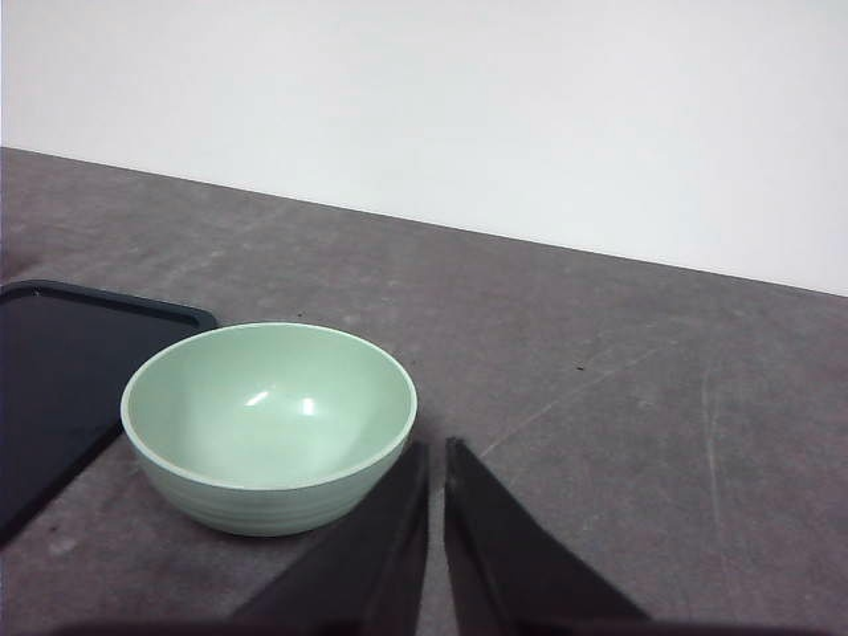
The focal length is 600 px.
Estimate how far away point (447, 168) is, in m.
0.71
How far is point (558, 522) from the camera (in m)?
0.32
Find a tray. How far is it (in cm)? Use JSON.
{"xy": [74, 341], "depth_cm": 39.8}
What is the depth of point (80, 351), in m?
0.39
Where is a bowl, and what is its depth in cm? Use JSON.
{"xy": [263, 427], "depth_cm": 34.5}
